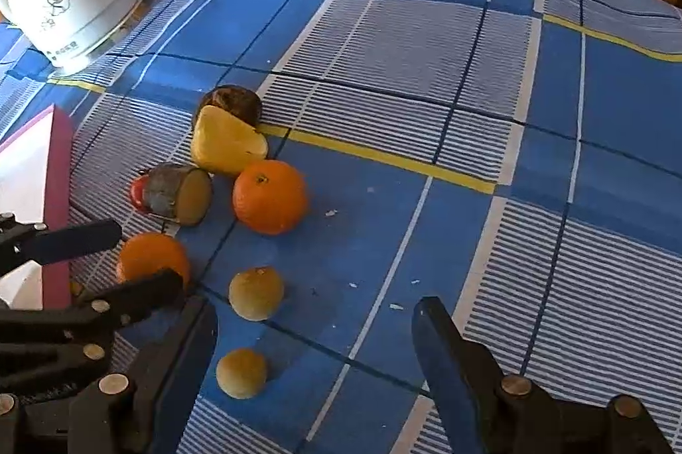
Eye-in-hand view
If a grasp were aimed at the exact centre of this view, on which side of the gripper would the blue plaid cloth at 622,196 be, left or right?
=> right
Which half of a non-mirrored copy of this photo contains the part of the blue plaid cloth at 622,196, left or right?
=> right
